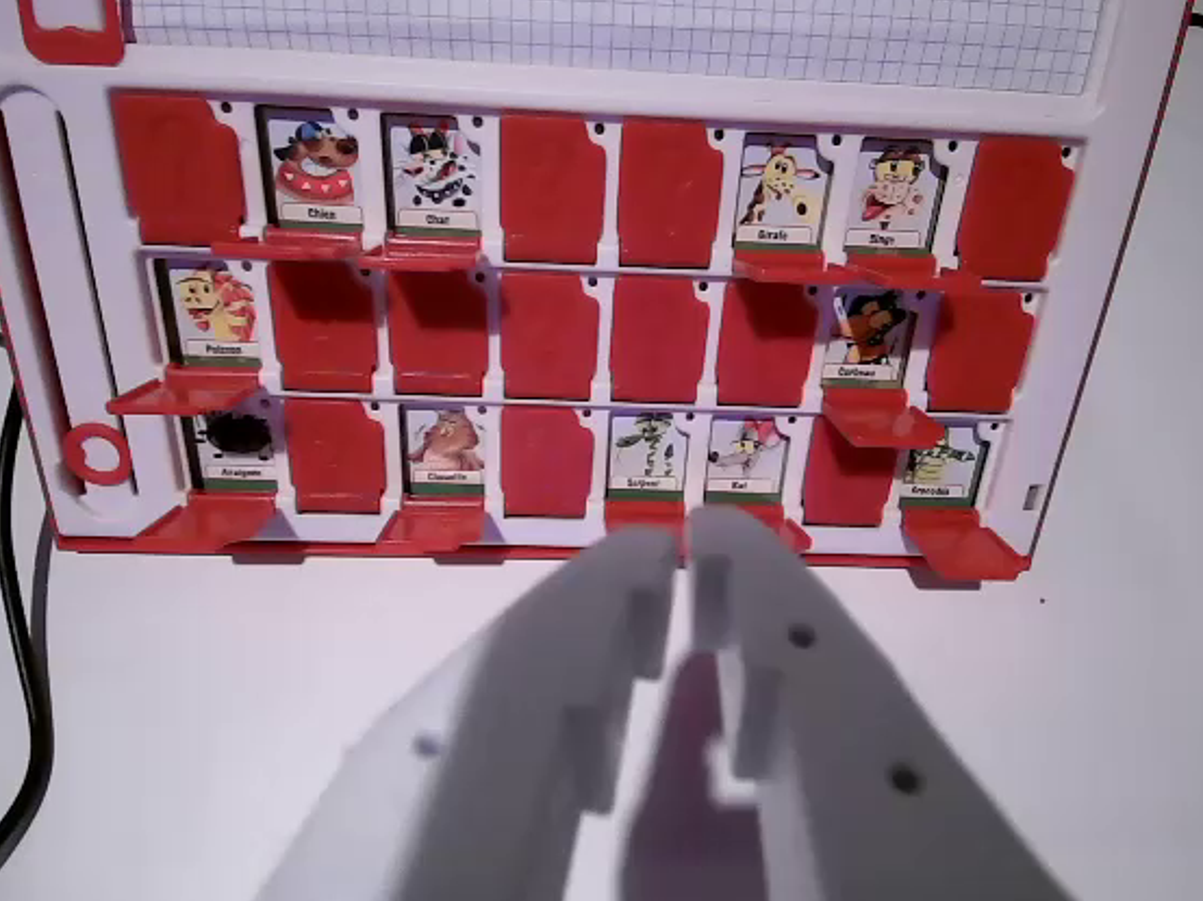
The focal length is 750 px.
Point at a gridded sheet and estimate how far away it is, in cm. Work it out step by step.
Position in the image: (976, 27)
Edges: (127, 28), (1095, 28)
Size in pixels = 1095 - 127 = 968 px
True size ≈ 24.2 cm
Distance from the camera = focal length * true size / size in pixels = 750 * 24.2 / 968 = 18.8 cm
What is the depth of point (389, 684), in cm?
22.8
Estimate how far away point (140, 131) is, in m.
0.192
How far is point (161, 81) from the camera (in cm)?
18.8
